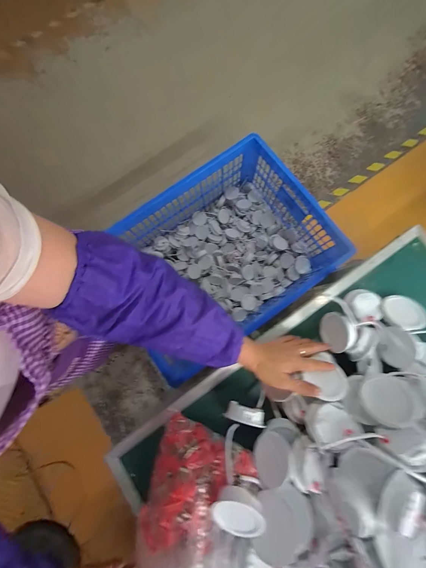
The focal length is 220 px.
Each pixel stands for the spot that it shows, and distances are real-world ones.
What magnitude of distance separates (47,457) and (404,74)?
292.6 centimetres

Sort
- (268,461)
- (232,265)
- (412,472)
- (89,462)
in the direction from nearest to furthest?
1. (412,472)
2. (268,461)
3. (232,265)
4. (89,462)

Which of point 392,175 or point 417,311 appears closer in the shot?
point 417,311

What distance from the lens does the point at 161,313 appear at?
12.00 inches

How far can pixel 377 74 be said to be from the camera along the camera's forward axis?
1277 millimetres

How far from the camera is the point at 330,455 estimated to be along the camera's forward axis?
371mm

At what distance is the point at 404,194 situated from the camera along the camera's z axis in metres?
1.26

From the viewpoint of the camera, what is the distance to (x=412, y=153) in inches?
47.71

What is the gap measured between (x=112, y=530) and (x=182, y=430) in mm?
1171

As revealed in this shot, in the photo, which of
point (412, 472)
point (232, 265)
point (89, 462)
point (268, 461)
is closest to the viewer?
point (412, 472)

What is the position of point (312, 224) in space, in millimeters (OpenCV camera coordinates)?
(435, -263, 944)

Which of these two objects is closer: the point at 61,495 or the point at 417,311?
the point at 417,311

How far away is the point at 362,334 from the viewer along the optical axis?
0.39 metres

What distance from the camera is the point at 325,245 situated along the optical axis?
940mm

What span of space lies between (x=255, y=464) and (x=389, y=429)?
0.714ft

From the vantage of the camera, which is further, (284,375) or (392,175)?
(392,175)

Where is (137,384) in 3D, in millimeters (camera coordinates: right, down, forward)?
(-391, 520, 1217)

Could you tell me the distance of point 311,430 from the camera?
372 mm

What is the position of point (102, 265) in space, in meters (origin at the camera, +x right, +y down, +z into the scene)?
(-0.114, -0.021, 0.234)

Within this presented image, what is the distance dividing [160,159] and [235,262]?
0.82 meters

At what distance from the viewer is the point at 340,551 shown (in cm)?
33.4

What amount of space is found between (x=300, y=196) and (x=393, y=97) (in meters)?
1.17

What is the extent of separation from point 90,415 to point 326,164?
1.98 metres
